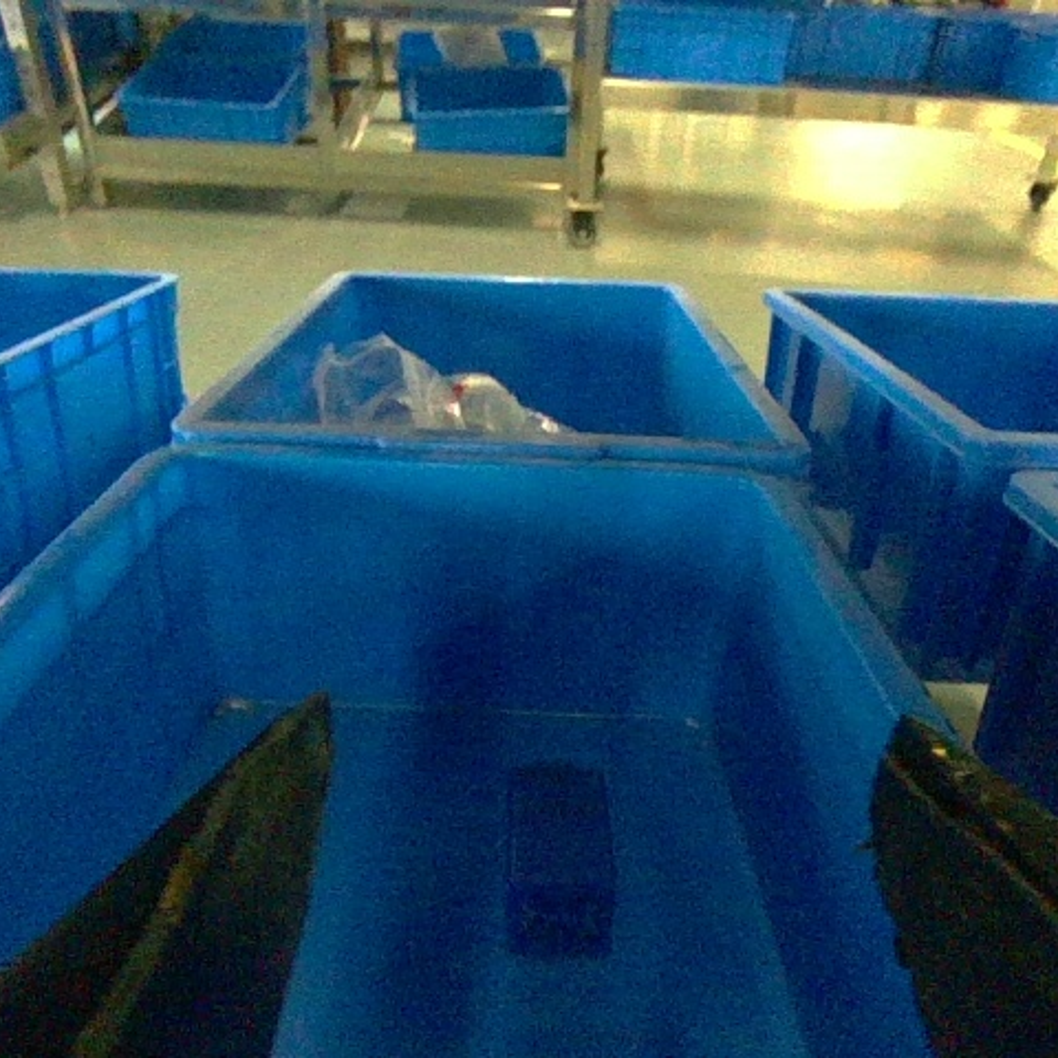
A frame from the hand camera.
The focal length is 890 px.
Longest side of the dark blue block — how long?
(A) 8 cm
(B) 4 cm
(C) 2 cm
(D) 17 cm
A

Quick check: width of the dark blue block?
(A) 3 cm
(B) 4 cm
B

